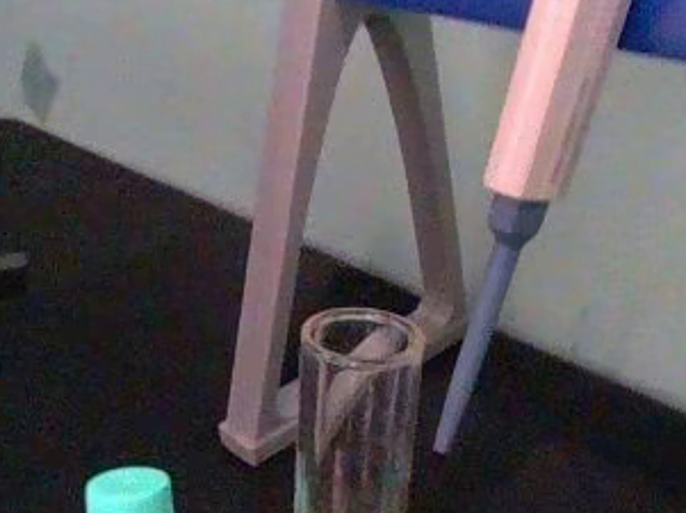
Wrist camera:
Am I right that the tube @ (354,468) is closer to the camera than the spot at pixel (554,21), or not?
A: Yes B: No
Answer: A: Yes
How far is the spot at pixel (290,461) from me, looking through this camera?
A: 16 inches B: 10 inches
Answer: A: 16 inches
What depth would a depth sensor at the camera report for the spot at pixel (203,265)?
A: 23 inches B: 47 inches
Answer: A: 23 inches
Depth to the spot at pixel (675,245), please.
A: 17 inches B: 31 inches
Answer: A: 17 inches
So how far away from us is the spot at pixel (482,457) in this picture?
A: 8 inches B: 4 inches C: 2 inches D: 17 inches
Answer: D: 17 inches
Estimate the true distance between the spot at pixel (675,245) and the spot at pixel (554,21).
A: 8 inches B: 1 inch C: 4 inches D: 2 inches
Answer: A: 8 inches
